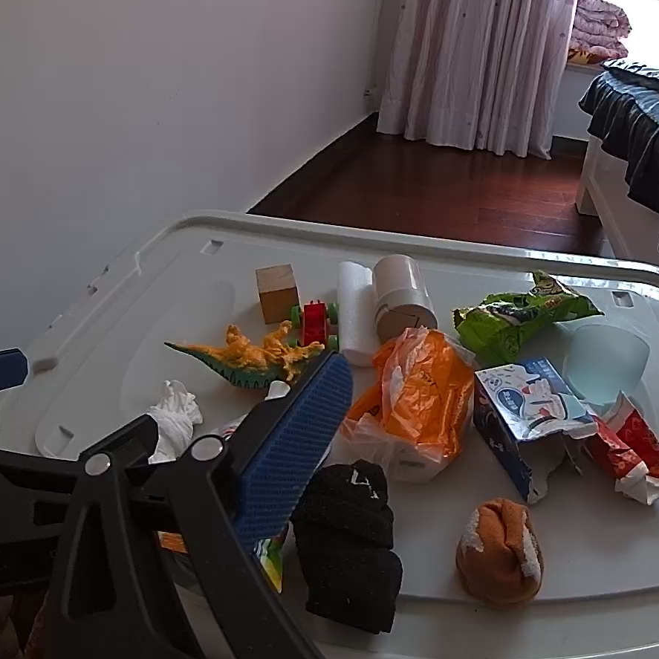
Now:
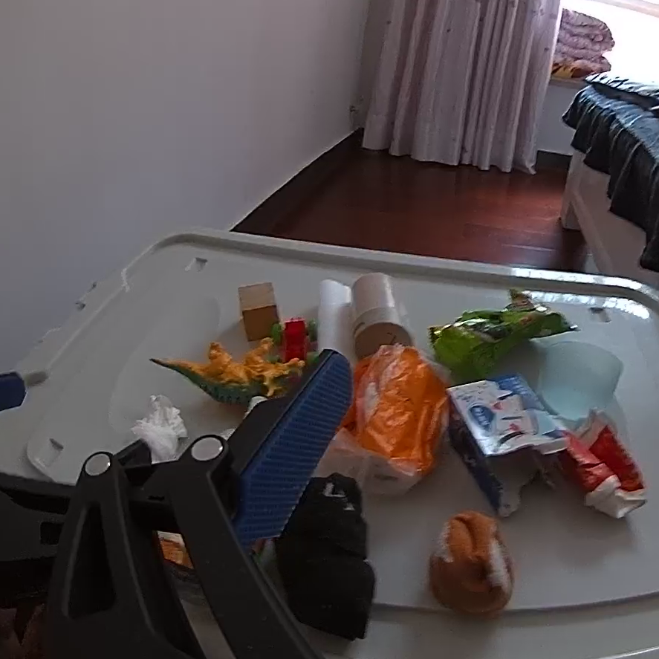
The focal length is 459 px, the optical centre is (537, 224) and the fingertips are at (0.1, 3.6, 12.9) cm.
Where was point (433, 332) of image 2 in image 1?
[457, 315]
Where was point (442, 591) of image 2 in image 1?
[470, 581]
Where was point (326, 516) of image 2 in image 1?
[348, 505]
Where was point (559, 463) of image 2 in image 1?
[586, 449]
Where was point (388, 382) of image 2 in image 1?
[413, 366]
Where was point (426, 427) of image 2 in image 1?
[451, 412]
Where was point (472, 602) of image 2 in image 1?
[502, 593]
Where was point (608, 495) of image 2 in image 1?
[638, 482]
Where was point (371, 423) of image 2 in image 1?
[397, 407]
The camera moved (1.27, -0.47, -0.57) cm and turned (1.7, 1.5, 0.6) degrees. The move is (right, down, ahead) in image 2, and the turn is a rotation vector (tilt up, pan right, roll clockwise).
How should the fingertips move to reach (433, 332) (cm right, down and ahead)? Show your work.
In image 1: (457, 315)
Lens distortion: too large to triangulate
Depth by eye ≈ 36.8 cm
Right of the camera ≈ -8.6 cm
Down from the camera ≈ 9.0 cm
Offset = (right, down, depth) - fingertips = (-8.6, 9.0, 36.8) - (0.1, 3.6, 12.9) = (-8.7, 5.4, 23.9) cm
Between the fingers? no
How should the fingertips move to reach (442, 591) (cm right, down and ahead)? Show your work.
In image 1: (470, 581)
Lens distortion: too large to triangulate
Depth by eye ≈ 17.2 cm
Right of the camera ≈ -4.8 cm
Down from the camera ≈ 18.4 cm
Offset = (right, down, depth) - fingertips = (-4.8, 18.4, 17.2) - (0.1, 3.6, 12.9) = (-4.9, 14.8, 4.3) cm
Between the fingers? no
